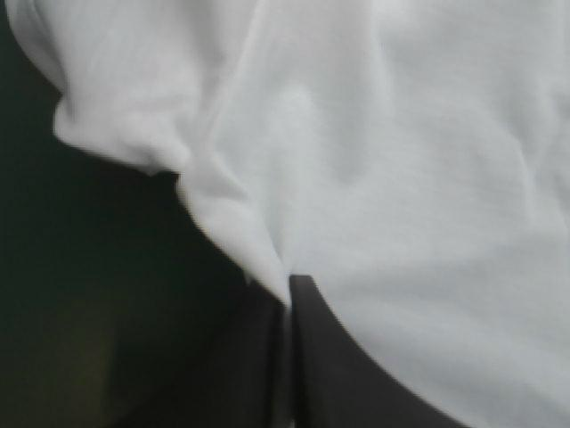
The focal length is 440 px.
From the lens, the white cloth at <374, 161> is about 13.6 cm away.
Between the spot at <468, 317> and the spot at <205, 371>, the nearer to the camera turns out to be the spot at <205, 371>.
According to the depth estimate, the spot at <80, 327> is 12.8 cm from the camera.
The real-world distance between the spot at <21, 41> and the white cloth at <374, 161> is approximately 11.5 cm.
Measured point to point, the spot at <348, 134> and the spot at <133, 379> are 9.5 cm apart.
